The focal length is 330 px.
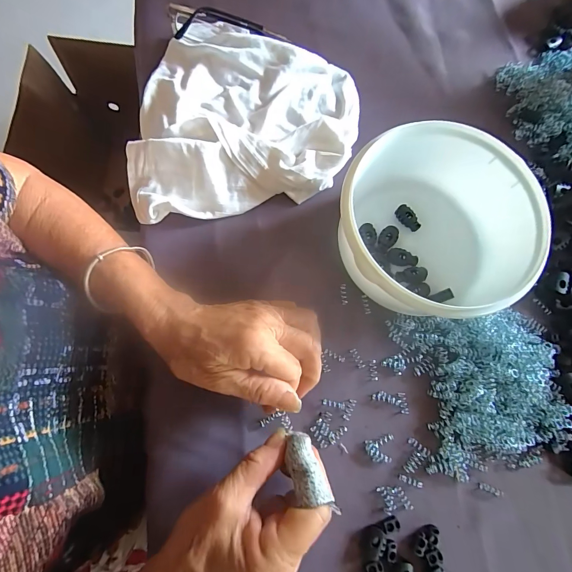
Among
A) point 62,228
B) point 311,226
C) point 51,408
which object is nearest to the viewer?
point 51,408

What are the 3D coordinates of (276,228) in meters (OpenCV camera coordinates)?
(-0.010, -0.056, 0.323)

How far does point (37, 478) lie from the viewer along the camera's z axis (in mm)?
204

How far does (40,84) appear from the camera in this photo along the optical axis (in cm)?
60.5

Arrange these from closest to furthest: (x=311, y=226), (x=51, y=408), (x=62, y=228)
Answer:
1. (x=51, y=408)
2. (x=62, y=228)
3. (x=311, y=226)

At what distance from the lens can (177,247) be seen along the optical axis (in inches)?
12.60

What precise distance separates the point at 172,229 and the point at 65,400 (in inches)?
6.57

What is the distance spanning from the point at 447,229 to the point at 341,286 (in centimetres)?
12.9

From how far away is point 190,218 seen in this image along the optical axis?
31.8 centimetres

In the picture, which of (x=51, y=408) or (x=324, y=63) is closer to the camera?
(x=51, y=408)

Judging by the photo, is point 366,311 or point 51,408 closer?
point 51,408

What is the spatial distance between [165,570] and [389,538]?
170 mm

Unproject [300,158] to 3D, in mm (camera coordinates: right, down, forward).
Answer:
(14, -123, 319)

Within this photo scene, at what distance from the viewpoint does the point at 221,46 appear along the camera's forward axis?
13.13 inches

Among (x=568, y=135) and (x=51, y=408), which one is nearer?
(x=51, y=408)

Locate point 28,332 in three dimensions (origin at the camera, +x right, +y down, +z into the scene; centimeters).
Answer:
(-17.2, 3.1, 22.1)

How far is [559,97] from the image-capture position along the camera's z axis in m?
0.349

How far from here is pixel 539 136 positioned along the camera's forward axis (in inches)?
14.04

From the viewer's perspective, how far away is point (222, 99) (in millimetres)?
321

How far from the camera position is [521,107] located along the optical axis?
0.366m

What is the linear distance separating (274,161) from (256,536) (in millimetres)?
289

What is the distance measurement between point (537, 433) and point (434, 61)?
40.0 cm

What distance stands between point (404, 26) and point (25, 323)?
1.590 feet
